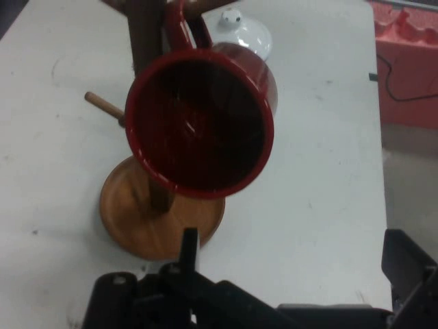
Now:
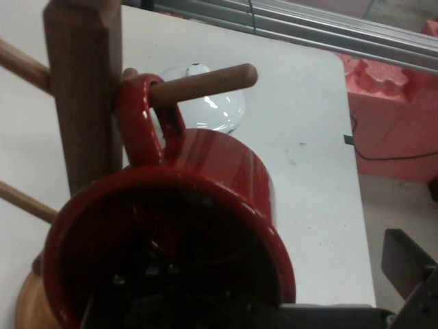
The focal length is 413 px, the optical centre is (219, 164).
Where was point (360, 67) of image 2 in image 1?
[401, 17]
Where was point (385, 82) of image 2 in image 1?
[426, 31]
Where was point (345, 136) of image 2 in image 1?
[370, 74]
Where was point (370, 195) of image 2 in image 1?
[414, 145]
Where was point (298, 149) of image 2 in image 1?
[325, 87]
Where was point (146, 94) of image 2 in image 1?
[182, 9]
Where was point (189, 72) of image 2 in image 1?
[224, 17]
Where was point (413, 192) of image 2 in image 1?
out of view
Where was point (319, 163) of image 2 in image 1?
[344, 98]
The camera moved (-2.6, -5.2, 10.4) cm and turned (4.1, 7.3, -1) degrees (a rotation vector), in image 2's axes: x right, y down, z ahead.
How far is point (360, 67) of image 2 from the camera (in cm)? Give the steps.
In image 1: (401, 17)
Lens distortion: small
With the camera's turn undone = (401, 17) rotated by (-4.1, -7.3, 1) degrees = (340, 58)
Parallax in x = 340 - 360 = -20 px
Pixels from centre = 340 - 219 = 121 px
Depth = (focal length · move right - pixels from centre · move ahead) / parallax = (413 · (-2.6) - 121 · 10.4) / (-20) = (-1073.8 - 1258.4) / (-20) = -2332.2 / (-20) = 116.6 cm
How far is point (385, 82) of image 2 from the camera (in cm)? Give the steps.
In image 1: (426, 31)
Lens distortion: small
With the camera's turn undone = (426, 31) rotated by (-4.1, -7.3, 1) degrees = (362, 72)
Parallax in x = 362 - 385 = -23 px
Pixels from centre = 362 - 219 = 143 px
Depth = (focal length · move right - pixels from centre · move ahead) / parallax = (413 · (-2.6) - 143 · 10.4) / (-23) = (-1073.8 - 1487.2) / (-23) = -2561 / (-23) = 111.3 cm
